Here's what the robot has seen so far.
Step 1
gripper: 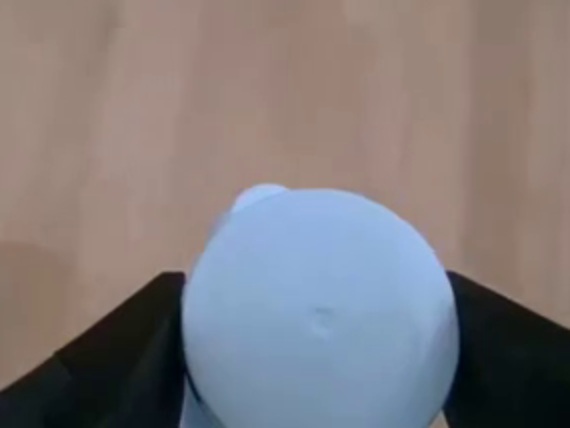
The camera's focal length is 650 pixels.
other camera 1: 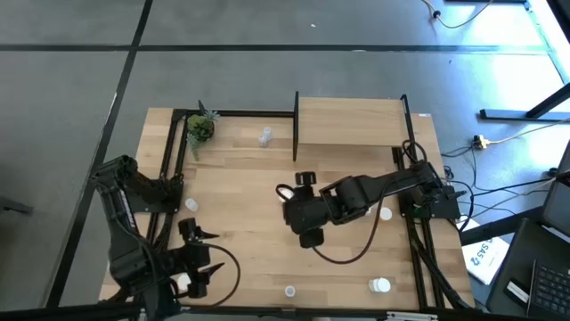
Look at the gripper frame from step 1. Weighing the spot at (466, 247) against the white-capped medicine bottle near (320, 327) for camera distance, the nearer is the white-capped medicine bottle near (320, 327).
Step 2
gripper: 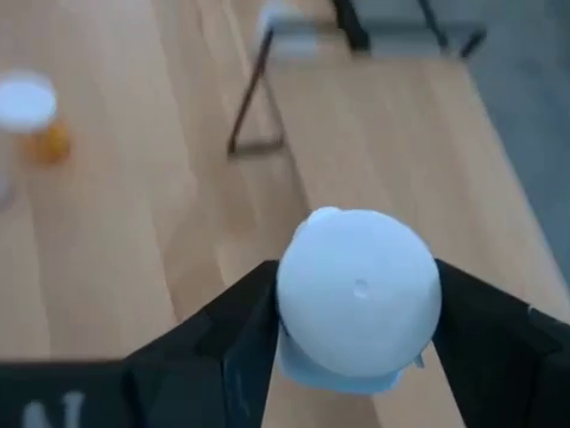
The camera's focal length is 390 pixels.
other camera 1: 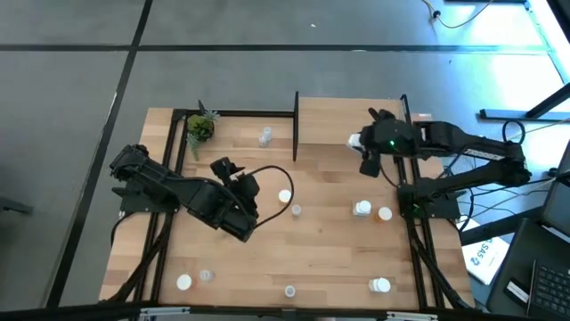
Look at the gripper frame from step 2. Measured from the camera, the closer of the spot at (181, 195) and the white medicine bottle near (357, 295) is the white medicine bottle near (357, 295).
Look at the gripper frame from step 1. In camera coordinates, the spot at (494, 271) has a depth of 43.8 cm.
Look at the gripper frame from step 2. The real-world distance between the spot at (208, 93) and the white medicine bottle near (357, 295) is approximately 39.2 cm.
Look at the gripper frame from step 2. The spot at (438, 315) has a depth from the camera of 8.8 cm.
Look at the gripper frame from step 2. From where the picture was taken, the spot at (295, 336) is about 8.5 cm away.
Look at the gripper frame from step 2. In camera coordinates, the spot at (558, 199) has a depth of 178.2 cm.
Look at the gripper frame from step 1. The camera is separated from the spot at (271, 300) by 8.8 cm.
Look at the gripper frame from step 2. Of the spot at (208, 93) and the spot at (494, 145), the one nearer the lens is the spot at (494, 145).
